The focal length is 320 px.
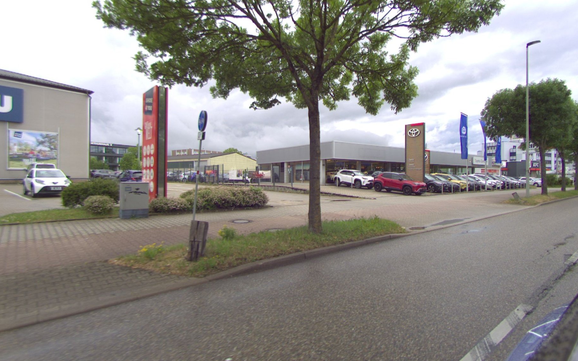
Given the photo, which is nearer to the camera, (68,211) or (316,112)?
(316,112)

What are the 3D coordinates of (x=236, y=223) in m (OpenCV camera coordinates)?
(-1.56, 1.21, 9.34)

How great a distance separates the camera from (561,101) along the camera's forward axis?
73.3 feet

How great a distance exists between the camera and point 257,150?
3958cm

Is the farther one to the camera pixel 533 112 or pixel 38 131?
pixel 38 131

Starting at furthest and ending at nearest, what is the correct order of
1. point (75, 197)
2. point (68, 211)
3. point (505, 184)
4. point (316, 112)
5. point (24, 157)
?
1. point (505, 184)
2. point (24, 157)
3. point (75, 197)
4. point (68, 211)
5. point (316, 112)

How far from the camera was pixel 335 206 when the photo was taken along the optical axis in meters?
14.6

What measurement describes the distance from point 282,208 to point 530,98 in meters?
21.0

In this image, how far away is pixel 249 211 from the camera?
472 inches

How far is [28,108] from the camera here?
31808 millimetres

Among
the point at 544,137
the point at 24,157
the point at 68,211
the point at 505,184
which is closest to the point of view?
the point at 68,211

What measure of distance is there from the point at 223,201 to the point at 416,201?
37.5 ft

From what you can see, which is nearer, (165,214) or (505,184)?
(165,214)

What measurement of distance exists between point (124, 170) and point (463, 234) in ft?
62.3

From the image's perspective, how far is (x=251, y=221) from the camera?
9783 millimetres

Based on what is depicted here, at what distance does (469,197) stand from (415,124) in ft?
24.0

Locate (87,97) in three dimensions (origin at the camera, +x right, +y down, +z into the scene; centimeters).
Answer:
(-2307, -914, 3566)

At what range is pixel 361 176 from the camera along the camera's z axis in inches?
1072

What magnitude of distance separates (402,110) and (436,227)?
11.8 feet

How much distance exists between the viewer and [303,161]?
3312 centimetres

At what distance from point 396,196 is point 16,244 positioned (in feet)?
61.7

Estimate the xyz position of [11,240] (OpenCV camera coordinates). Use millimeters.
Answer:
(-5767, 1196, 6514)

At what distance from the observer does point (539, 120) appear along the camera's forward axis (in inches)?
924
